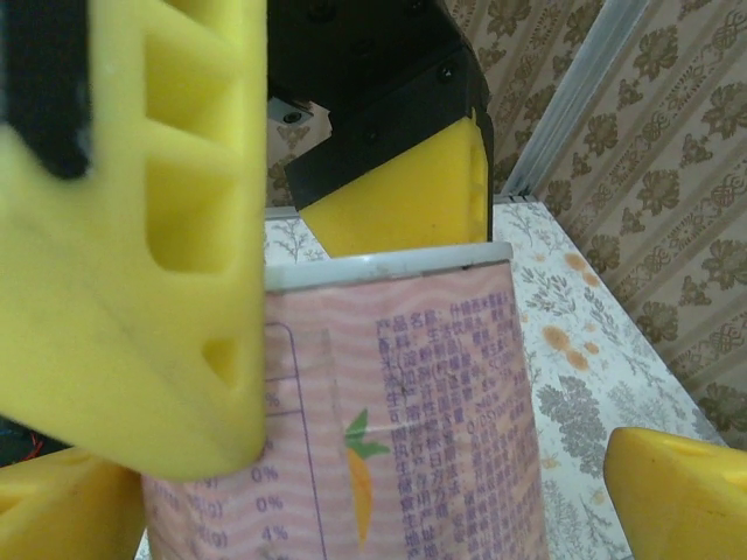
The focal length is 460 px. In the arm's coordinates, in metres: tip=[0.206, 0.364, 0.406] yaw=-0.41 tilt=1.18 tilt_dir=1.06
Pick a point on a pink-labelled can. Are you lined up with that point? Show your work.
Pink-labelled can: pixel (400, 454)
Where the gripper would land if lowered vertically: (382, 453)
Offset right in the image ≈ -0.007 m (as if seen from straight overhead; perspective puts the point's pixel right of the landing spot)
Offset up in the image ≈ -0.014 m
Image right, in the arm's axes = (cos(yaw), sin(yaw)) = (cos(-0.41), sin(-0.41)) = (0.917, -0.399)
Image up, in the arm's axes = (-sin(yaw), cos(yaw)) = (0.399, 0.917)
Move = offset right × image right + offset up × image up = -0.007 × (0.917, -0.399) + (-0.014) × (0.399, 0.917) = (-0.012, -0.010) m
New position = tip + move = (0.206, 0.364) + (-0.012, -0.010) = (0.194, 0.354) m
Length of the move = √((-0.012)² + (-0.010)²) = 0.016 m
Lined up (within 0.02 m)? 0.016 < 0.02, so yes
